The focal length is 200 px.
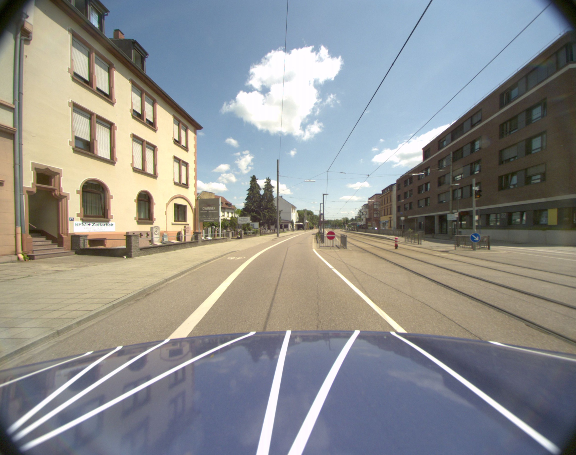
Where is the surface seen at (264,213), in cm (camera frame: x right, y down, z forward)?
(-701, -462, 5759)

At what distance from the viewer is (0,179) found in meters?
7.21

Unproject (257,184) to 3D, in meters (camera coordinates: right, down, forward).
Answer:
(-9.22, -13.41, 59.87)

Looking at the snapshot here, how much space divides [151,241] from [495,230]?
107 feet

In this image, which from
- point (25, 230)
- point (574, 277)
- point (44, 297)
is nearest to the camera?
point (44, 297)

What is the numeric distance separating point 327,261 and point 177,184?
14539mm

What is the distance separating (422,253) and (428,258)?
103 inches

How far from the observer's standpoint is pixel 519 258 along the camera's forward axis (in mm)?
10095

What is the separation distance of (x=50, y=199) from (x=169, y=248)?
510cm

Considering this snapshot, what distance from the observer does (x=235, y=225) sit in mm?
29877

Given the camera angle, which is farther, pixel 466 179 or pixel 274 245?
pixel 466 179

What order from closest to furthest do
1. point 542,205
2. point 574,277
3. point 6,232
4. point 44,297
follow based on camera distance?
point 44,297 < point 574,277 < point 6,232 < point 542,205

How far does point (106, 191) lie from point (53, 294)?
8.29 meters

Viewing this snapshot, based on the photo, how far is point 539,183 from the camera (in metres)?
18.6

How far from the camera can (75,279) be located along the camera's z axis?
6.12m

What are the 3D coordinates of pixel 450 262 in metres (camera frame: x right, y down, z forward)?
(7.43, 1.51, 9.29)

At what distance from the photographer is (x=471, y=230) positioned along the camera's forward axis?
25.8 m

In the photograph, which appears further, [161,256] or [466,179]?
[466,179]

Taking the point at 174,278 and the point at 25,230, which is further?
the point at 25,230

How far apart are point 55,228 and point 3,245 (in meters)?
1.92

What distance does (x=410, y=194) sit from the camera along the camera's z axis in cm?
4723

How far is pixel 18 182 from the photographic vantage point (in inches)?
300

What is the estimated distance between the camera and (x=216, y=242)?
17229 millimetres
